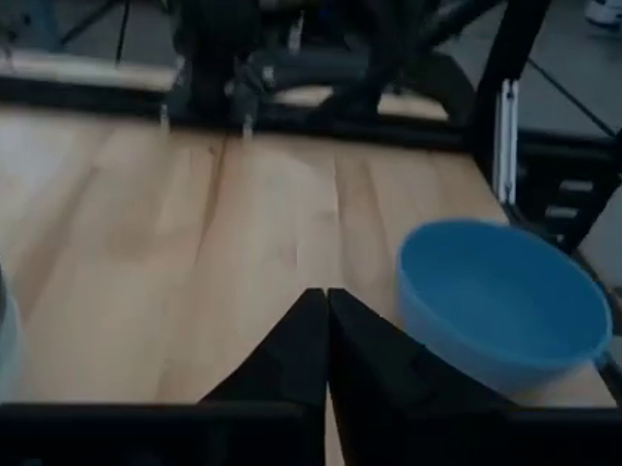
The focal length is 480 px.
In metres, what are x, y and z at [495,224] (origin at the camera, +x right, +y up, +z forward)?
(0.155, 0.007, 0.410)

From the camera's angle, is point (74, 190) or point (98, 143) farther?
point (98, 143)

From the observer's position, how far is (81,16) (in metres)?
3.742

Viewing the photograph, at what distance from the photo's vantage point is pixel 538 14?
0.582m

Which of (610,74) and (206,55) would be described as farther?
(610,74)

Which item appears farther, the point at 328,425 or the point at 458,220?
the point at 458,220

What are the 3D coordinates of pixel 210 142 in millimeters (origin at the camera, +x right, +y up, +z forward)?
(-131, 117, 613)

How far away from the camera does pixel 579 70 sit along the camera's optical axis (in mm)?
3861

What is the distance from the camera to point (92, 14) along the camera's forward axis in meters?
3.826

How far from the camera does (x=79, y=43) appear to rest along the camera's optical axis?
129.30 inches

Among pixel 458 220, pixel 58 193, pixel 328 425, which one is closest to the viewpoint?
pixel 328 425

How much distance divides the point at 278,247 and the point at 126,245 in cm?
14.2

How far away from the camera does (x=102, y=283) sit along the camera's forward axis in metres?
0.390

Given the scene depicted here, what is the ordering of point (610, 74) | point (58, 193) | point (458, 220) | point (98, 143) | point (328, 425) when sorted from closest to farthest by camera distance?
point (328, 425) → point (458, 220) → point (58, 193) → point (98, 143) → point (610, 74)

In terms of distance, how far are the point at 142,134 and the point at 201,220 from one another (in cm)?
19.8

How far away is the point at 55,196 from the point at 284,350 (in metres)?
0.478

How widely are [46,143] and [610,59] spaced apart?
4.888 m

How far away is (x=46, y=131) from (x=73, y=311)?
0.318 meters

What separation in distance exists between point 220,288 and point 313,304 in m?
0.325

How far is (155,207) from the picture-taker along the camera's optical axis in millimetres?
486

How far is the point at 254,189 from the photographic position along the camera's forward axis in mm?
538

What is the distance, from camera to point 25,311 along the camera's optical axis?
35.5cm

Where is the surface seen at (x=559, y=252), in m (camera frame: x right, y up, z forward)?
(0.198, -0.016, 0.390)
